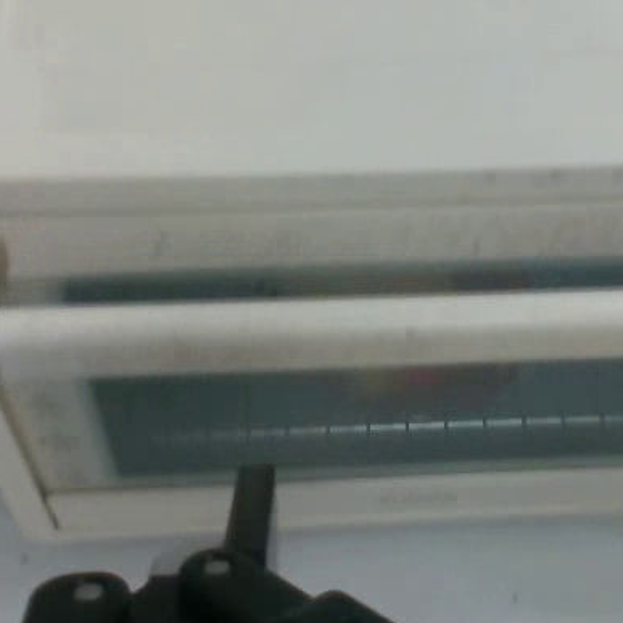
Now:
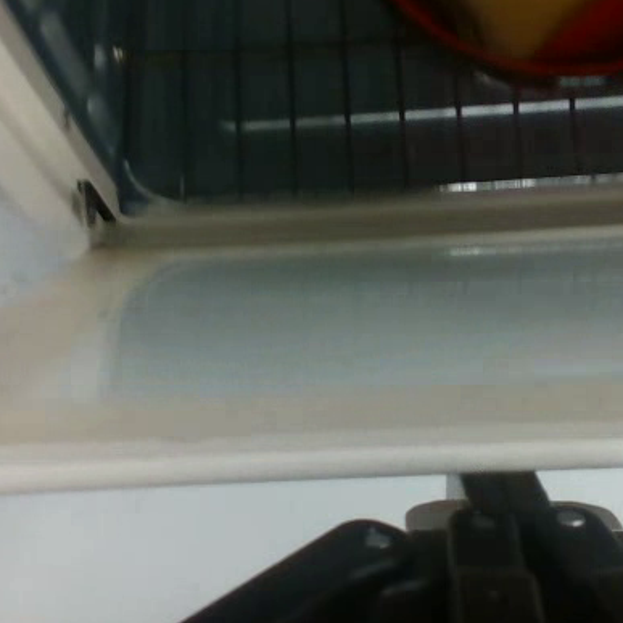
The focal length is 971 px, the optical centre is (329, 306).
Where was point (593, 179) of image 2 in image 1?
[426, 477]
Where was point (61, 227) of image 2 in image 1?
[33, 509]
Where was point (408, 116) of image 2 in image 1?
[294, 427]
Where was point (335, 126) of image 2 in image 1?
[241, 433]
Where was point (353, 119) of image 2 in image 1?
[254, 429]
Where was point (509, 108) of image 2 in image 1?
[367, 423]
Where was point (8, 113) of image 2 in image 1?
[20, 428]
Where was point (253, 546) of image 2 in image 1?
out of view
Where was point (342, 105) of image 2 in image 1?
[246, 418]
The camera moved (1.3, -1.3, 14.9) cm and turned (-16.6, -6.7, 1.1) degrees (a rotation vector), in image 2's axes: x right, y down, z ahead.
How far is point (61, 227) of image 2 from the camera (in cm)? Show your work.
In image 1: (33, 509)
Lens distortion: small
Corrected for the turn = (33, 509) rotated by (16.6, 6.7, -1.1) degrees = (159, 227)
Disparity in x = 159 − 61 = 98 px
Pixels from centre = 159 − 329 = -170 px
Depth = (focal length × move right − pixels from centre × move ahead) ÷ disparity = (971 × 1.3 − (-170) × 14.9) ÷ 98 = (1262.3 − (-2533)) ÷ 98 = 3795.3 ÷ 98 = 38.7 cm
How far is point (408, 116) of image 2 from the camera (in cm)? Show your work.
In image 1: (294, 427)
Lens distortion: small
Corrected for the turn = (294, 427) rotated by (16.6, 6.7, -1.1) degrees = (408, 143)
Disparity in y = 143 − 116 = 27 px
Pixels from centre = 143 − 306 = -163 px
Depth = (focal length × move down − pixels from centre × move ahead) ÷ disparity = (971 × (-1.3) − (-163) × 14.9) ÷ 27 = (-1262.3 − (-2428.7)) ÷ 27 = 1166.4 ÷ 27 = 43.2 cm
